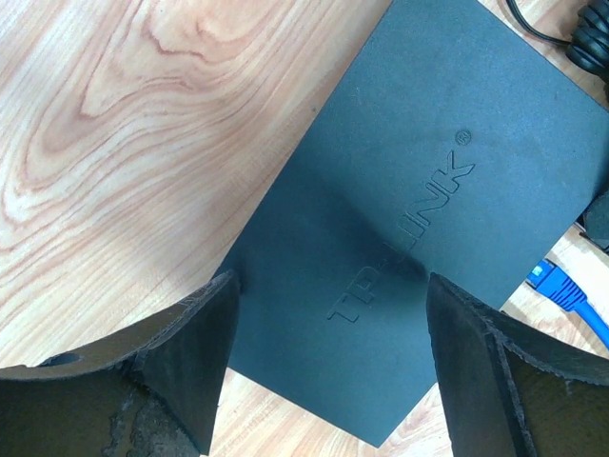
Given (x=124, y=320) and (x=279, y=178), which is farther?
(x=124, y=320)

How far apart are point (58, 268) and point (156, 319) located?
0.11 metres

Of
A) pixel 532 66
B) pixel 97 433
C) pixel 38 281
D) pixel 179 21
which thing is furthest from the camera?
pixel 38 281

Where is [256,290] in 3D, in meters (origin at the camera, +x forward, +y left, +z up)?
(0.155, 0.018, -0.023)

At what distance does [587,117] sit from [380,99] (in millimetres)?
71

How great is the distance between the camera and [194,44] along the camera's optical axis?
0.16 metres

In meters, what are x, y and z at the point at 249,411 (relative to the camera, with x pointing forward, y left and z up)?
(0.202, 0.026, -0.089)

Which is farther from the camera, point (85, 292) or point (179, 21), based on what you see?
point (85, 292)

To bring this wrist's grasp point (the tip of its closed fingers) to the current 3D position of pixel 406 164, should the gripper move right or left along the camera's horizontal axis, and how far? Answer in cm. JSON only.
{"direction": "right", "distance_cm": 2.5}

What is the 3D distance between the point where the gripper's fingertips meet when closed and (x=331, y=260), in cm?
0.7

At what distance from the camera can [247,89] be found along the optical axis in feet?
0.53

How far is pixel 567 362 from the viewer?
69 millimetres

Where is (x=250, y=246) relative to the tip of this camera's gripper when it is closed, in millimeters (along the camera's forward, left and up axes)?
(2, 29, 12)

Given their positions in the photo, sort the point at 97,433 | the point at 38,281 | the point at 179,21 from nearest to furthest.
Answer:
1. the point at 97,433
2. the point at 179,21
3. the point at 38,281

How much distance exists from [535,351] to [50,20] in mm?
187

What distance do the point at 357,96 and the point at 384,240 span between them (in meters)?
0.05

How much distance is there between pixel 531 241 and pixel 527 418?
0.09m

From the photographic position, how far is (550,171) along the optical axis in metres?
0.14

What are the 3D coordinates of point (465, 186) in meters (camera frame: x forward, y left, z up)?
(0.141, -0.057, 0.015)

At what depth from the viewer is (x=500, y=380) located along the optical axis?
80 millimetres

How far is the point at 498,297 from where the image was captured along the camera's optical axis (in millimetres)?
151

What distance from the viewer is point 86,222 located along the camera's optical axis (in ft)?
0.58

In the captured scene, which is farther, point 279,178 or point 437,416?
point 437,416

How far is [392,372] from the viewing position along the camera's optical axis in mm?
162

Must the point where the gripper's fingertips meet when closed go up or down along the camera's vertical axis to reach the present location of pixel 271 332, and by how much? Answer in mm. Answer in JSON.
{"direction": "down", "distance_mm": 21}

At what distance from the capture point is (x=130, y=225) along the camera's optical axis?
17.7 centimetres

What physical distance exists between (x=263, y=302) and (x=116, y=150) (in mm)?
84
